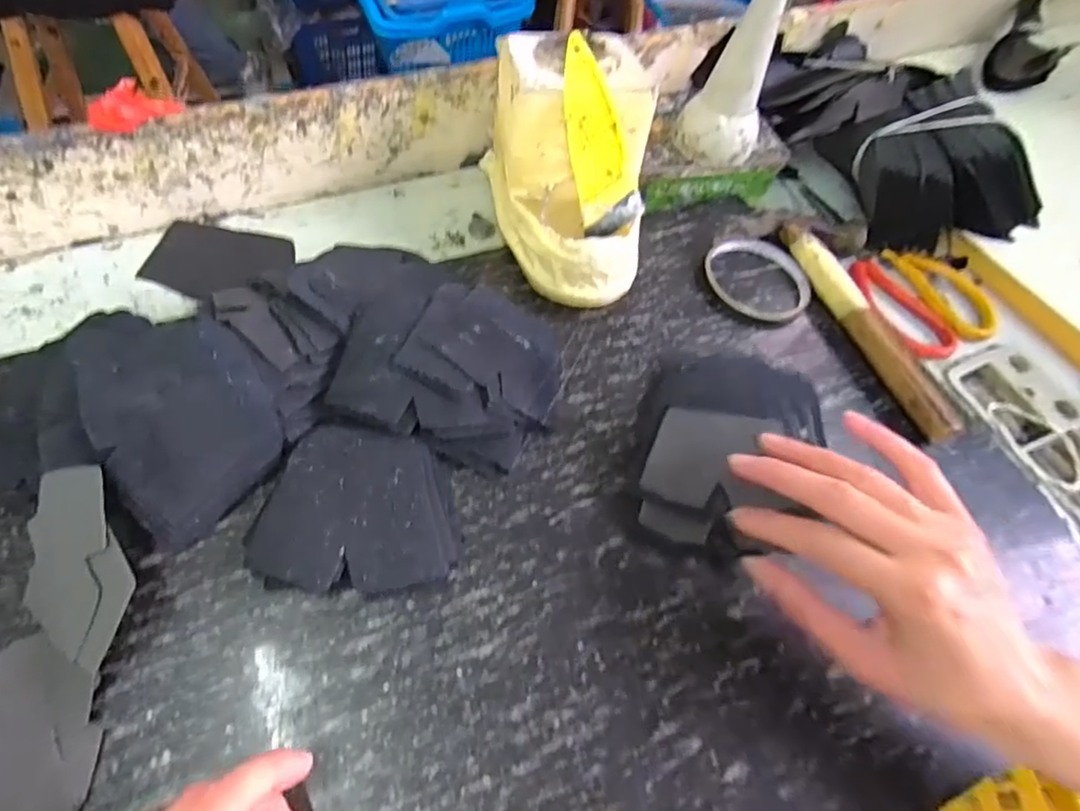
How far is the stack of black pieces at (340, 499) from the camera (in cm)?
33.4
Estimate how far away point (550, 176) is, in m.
0.401
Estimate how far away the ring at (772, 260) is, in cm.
47.6
